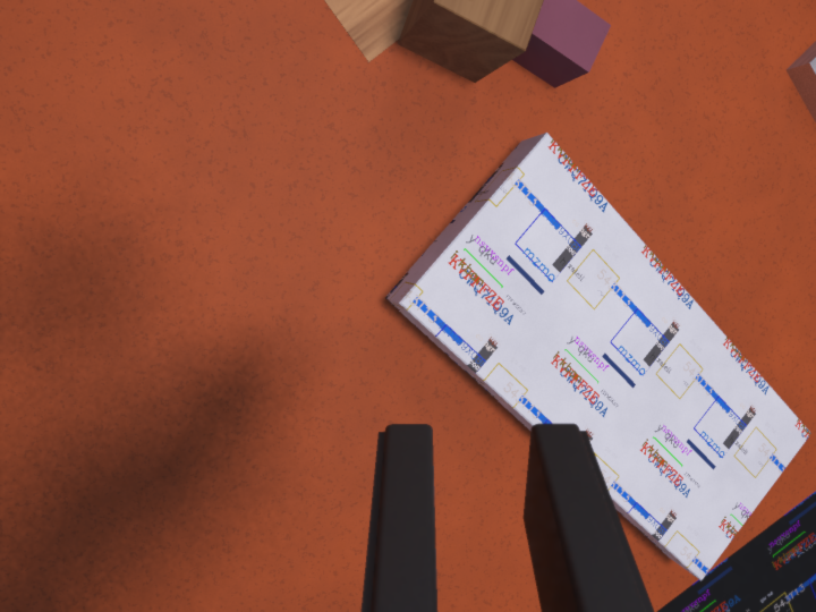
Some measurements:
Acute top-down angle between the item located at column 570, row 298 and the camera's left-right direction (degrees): 43
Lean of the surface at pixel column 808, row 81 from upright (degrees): 0
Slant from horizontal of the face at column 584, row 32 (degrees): 0
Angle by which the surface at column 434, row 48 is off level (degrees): 90
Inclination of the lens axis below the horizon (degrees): 73
